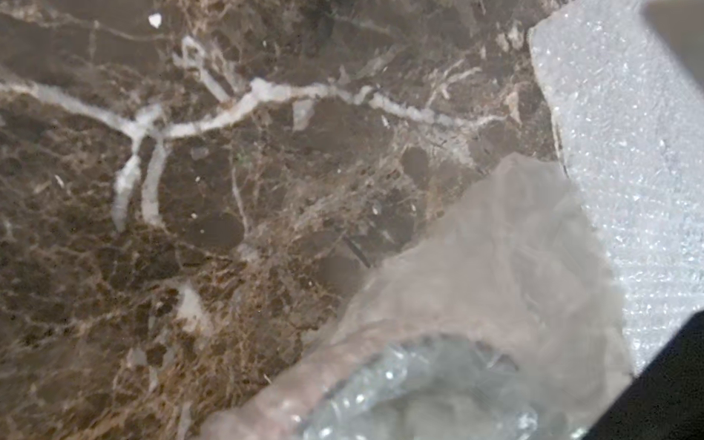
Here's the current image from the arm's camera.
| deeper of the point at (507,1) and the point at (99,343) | the point at (507,1) |
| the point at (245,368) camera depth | 0.14 metres |
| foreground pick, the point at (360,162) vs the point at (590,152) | the point at (360,162) |
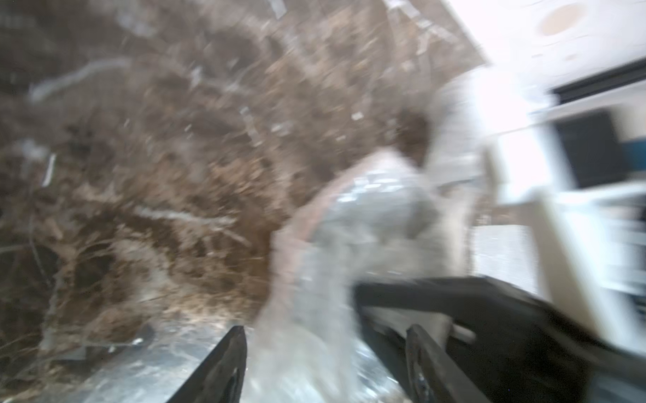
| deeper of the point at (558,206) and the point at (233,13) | the point at (233,13) |
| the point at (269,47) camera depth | 0.17 metres |
